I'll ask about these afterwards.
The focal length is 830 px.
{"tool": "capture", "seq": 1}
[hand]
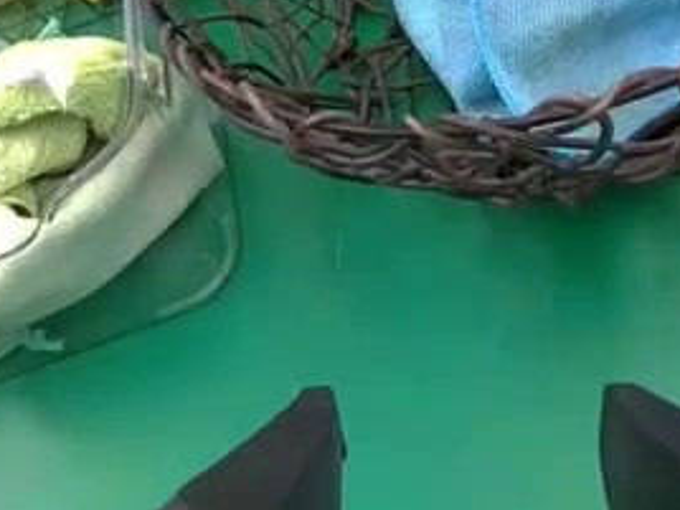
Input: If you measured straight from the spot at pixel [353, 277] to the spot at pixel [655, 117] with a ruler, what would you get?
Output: Approx. 153 mm.
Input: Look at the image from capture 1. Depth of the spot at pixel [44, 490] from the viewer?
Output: Approx. 353 mm.
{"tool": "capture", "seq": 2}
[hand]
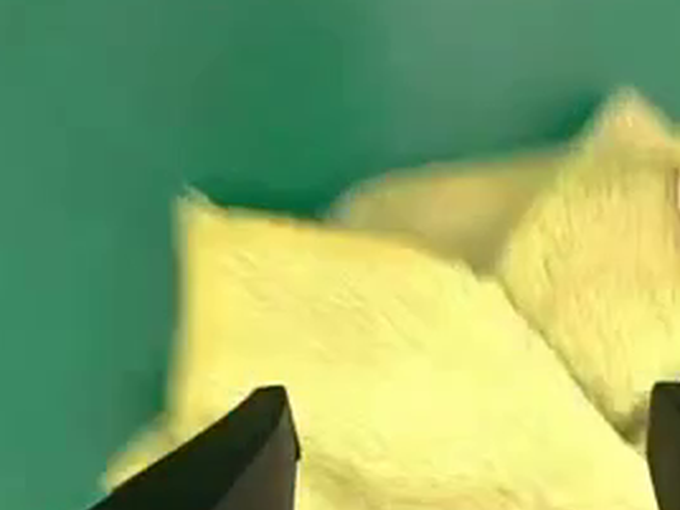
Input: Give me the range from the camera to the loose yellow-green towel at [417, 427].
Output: Approx. 174 mm.
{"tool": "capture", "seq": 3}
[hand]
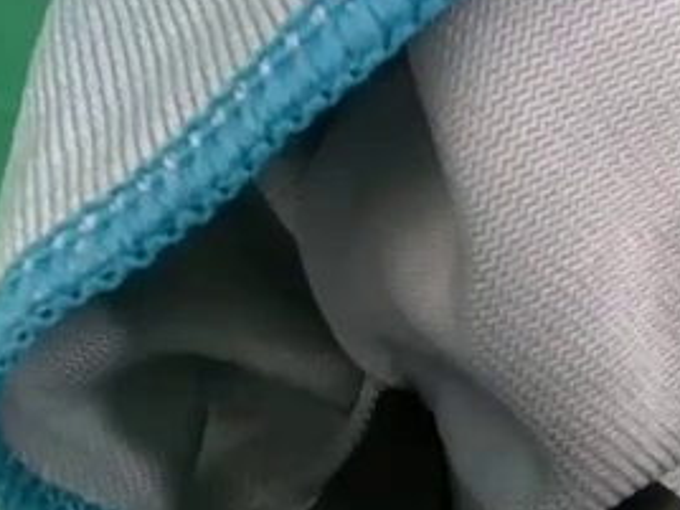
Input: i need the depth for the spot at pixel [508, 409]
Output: Approx. 77 mm.
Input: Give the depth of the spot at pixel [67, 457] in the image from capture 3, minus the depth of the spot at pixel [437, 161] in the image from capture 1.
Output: -162 mm.
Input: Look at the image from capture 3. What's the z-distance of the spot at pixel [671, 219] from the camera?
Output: Approx. 79 mm.
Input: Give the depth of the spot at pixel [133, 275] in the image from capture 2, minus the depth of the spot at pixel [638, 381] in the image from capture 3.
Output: 108 mm.
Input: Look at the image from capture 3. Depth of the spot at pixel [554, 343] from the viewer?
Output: Approx. 76 mm.
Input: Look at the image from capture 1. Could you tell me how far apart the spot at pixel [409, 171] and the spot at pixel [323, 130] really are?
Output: Approx. 31 mm.
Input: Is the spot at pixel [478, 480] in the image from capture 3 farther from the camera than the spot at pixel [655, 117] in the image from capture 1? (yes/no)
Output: No.
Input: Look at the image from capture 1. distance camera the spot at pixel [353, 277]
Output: Approx. 355 mm.
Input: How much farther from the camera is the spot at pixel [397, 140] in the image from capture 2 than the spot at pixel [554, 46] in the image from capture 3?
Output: 102 mm.
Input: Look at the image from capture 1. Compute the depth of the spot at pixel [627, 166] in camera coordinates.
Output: Approx. 261 mm.
